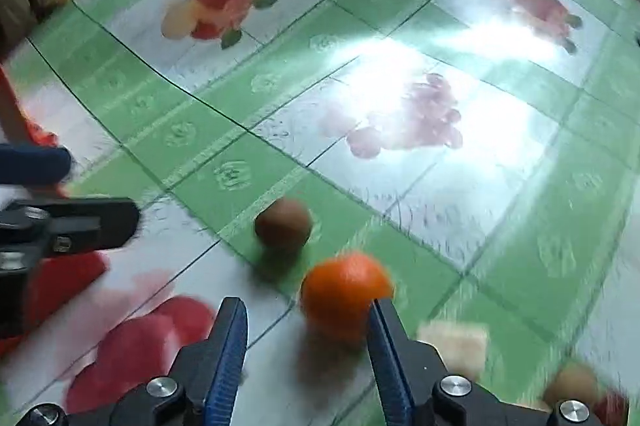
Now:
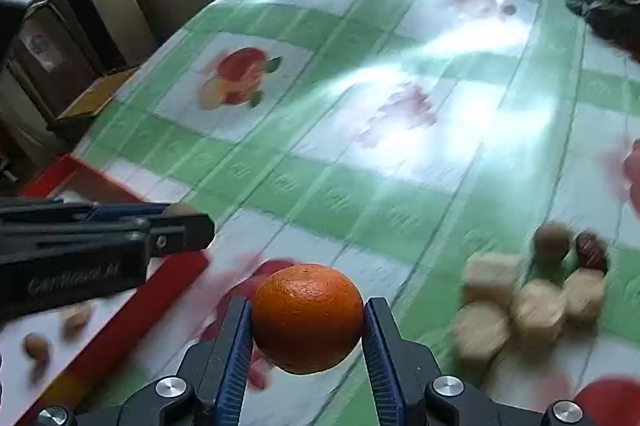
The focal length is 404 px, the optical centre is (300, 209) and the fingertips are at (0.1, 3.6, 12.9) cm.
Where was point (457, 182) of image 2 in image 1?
[470, 254]
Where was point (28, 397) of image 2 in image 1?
out of view
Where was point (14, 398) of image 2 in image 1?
out of view
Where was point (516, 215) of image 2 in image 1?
[533, 331]
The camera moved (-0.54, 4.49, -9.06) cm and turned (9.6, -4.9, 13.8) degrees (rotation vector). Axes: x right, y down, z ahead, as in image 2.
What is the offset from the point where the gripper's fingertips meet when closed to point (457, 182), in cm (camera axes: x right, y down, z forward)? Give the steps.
Same point in image 1: (470, 254)
Lens distortion: small
Without the rotation = (470, 254) rotated by (-9.6, 4.9, -13.8) degrees = (532, 277)
Shift in y = 277 − 182 = 95 px
Pixels from centre = 277 − 209 = 68 px
Depth = (focal length × move down − pixels from centre × move ahead) ÷ shift = (404 × 4.49 − 68 × (-9.06)) ÷ 95 = (1813.96 − (-616.08)) ÷ 95 = 2430.04 ÷ 95 = 25.6 cm
Right of the camera ≈ 10.5 cm
Down from the camera ≈ -1.8 cm
From the fingertips = (right, down, depth) − fingertips = (10.5, -1.8, 25.6) − (0.1, 3.6, 12.9) = (10.4, -5.4, 12.7) cm
Between the fingers? no
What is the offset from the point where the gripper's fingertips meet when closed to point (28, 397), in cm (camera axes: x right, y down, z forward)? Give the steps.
Same point in image 1: out of view, so can't triangulate
Depth ≈ 22.2 cm
Right of the camera ≈ -19.9 cm
Down from the camera ≈ 13.8 cm
From the fingertips = (right, down, depth) − fingertips = (-19.9, 13.8, 22.2) − (0.1, 3.6, 12.9) = (-20.0, 10.2, 9.3) cm
Between the fingers? no
